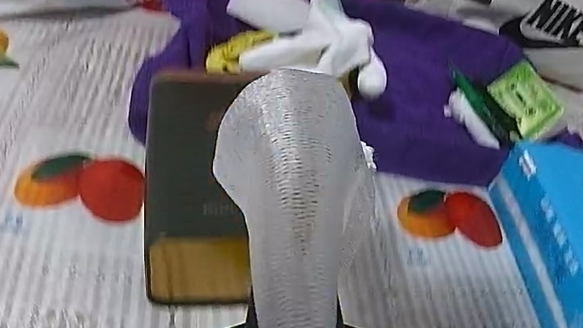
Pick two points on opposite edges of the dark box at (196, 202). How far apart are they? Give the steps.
Physical span ≈ 12.8 cm
Edge pixels: (196, 72), (197, 305)
Span in pixels = sqrt((197 - 196)^2 + (305 - 72)^2) = 233 px
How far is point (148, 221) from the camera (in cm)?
20.7
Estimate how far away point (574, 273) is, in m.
0.249
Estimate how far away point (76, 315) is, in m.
0.225
